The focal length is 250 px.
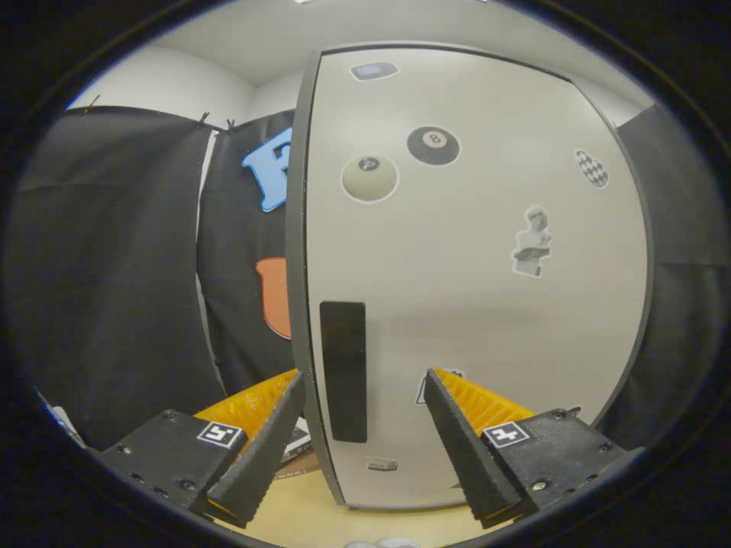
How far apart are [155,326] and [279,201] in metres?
0.66

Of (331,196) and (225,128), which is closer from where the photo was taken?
(331,196)

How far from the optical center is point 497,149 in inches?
6.19

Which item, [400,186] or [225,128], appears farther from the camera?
[225,128]

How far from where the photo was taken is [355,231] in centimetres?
18.6

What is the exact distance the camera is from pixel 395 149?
17.4 cm

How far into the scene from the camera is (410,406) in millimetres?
190

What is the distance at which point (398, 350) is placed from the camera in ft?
0.61

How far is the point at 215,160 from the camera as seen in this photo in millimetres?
834

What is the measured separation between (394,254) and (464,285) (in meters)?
0.06

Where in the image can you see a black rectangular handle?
(343, 370)

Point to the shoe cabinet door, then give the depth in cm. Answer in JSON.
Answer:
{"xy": [476, 289], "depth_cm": 17.2}

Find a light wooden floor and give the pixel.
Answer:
[324, 510]

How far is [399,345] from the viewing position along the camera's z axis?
0.612 ft

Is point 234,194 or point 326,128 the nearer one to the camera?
point 326,128

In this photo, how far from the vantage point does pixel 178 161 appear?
0.68m

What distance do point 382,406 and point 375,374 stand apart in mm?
42

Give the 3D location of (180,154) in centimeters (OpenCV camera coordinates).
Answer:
(-73.6, -56.2, 67.8)

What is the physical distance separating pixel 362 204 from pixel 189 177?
966mm

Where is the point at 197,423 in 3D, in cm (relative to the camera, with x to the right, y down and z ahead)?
(-6.4, 6.4, 6.1)
